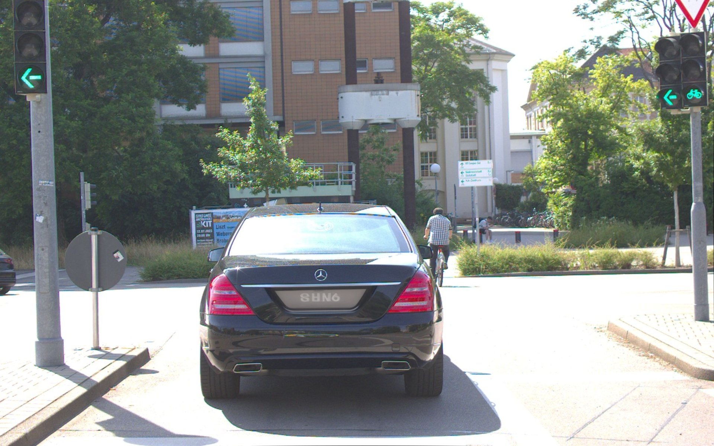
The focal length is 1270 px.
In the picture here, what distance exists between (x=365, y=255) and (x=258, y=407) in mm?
1499

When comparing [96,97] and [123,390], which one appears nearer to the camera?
[123,390]

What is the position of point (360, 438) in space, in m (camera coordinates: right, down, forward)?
(0.04, 1.43, 8.31)

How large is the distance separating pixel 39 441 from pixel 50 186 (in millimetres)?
41937

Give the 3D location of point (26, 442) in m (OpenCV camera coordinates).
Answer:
(-1.97, 1.34, 7.68)

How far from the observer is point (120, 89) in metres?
50.8

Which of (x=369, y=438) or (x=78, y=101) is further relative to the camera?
(x=78, y=101)

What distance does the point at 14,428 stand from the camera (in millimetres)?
8031

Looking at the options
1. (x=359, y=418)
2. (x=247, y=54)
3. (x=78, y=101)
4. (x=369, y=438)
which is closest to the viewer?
(x=369, y=438)

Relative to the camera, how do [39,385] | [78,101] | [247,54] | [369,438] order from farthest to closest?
[247,54], [78,101], [39,385], [369,438]

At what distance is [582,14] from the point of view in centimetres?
6904

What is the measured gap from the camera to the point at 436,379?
9380mm

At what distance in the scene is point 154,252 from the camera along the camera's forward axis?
4761 centimetres

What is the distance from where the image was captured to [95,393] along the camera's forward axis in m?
9.65

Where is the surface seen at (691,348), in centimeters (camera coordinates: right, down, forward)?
(317, 122, 1201)

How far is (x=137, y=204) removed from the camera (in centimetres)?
5849

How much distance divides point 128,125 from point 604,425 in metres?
42.4

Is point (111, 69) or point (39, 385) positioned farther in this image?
point (111, 69)

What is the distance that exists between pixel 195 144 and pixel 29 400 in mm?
51031

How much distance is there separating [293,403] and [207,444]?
5.63 feet

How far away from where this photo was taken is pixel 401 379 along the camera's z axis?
905 cm

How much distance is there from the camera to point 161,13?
52937mm

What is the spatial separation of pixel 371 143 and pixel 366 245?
55820mm
